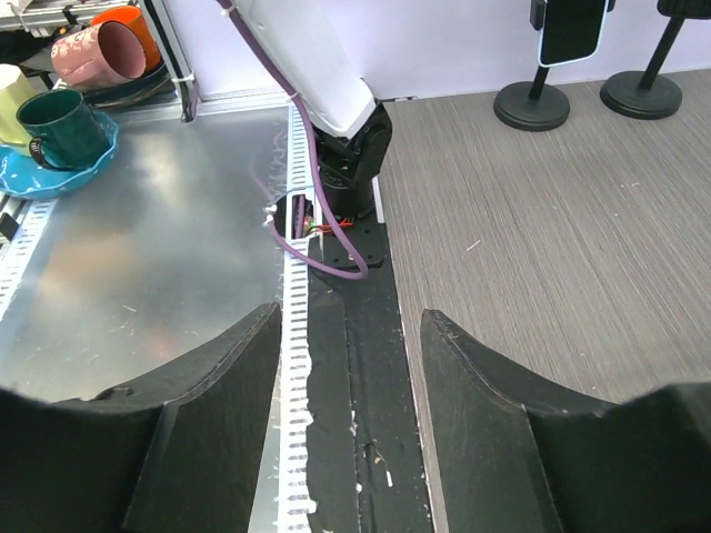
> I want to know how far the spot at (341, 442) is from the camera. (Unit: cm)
Approximately 39.8 cm.
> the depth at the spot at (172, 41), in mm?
The depth is 662 mm.
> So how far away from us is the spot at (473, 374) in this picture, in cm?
Close to 8.7 cm.
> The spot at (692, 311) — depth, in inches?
17.8 in or so.
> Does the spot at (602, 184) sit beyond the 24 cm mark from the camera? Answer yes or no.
Yes
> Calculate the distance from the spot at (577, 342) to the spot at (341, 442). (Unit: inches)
Around 10.1 in, point to point.
